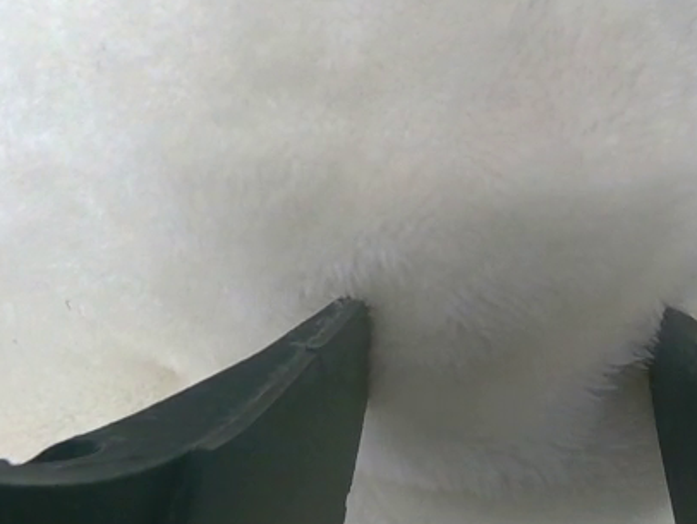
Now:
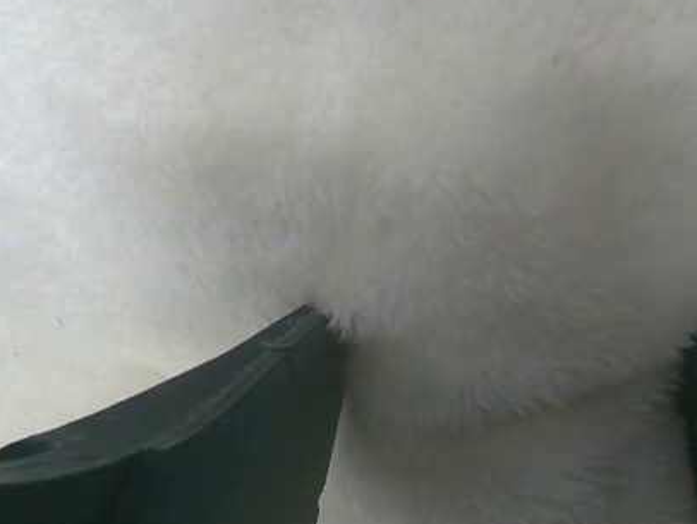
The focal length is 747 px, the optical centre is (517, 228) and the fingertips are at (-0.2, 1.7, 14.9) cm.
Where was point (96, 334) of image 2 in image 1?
[102, 315]
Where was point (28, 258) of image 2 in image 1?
[52, 232]
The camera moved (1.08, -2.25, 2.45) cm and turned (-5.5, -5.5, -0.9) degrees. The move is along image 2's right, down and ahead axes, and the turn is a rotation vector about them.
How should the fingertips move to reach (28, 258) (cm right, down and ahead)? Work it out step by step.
In image 1: (52, 232)
Lens distortion: small
Without the rotation = (52, 232) rotated by (5.5, 5.5, 0.9) degrees = (145, 155)
Disparity in x = 145 − 28 = 117 px
Pixels from centre = 145 − 517 = -372 px
Depth = (focal length × move right − pixels from centre × move ahead) ÷ disparity = (747 × 1.08 − (-372) × 2.45) ÷ 117 = (806.76 − (-911.4)) ÷ 117 = 1718.16 ÷ 117 = 14.7 cm
Right of the camera ≈ -9.8 cm
Down from the camera ≈ 0.6 cm
Offset = (right, down, depth) − fingertips = (-9.8, 0.6, 14.7) − (-0.2, 1.7, 14.9) = (-9.6, -1.1, -0.2) cm
Between the fingers? no
